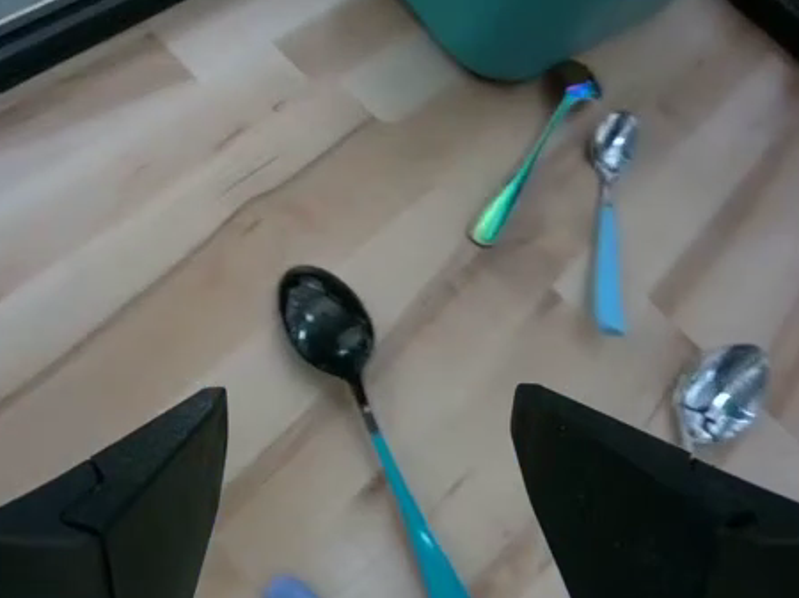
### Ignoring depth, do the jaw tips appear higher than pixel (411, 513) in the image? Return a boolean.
true

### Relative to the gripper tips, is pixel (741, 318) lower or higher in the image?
higher

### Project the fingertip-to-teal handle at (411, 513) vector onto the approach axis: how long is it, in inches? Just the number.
5

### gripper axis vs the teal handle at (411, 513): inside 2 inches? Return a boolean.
false

